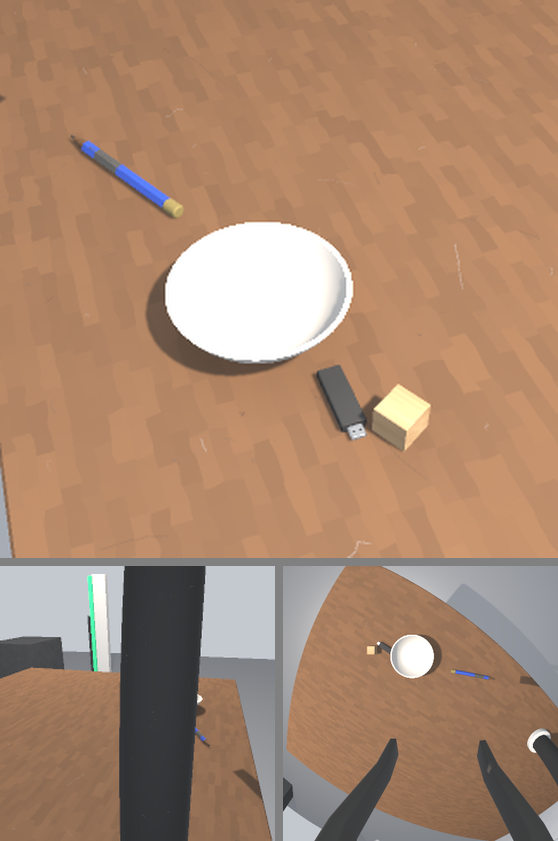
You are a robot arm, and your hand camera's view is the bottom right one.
Q: what is distance between the pencil at x=470, y=674 and the plug at x=384, y=647
[cm] Roughly is fine.
A: 23
Q: Distance of the surface at x=438, y=716 from the lens (cm)? Roughly is fine.
A: 46
Q: What's the distance to the plug at x=384, y=647 from the camera position (cm)? Roughly is fine.
A: 39
Q: Distance from the surface at x=441, y=748 to the bowl at x=412, y=656 (cm)? Roughly is fine.
A: 29
Q: I need to know which is nearer the camera, the surface at x=552, y=806 or the pencil at x=470, y=674.
A: pencil at x=470, y=674
Q: Check whether the surface at x=469, y=805 lies at a greater depth than the surface at x=556, y=651. Answer yes or no.
A: no
Q: So how much further back is the surface at x=441, y=748 than the bowl at x=412, y=656, then (cm)? Roughly is fine.
A: 10
Q: How far from the camera would you say the cube at x=372, y=649 is (cm)? Roughly is fine.
A: 38
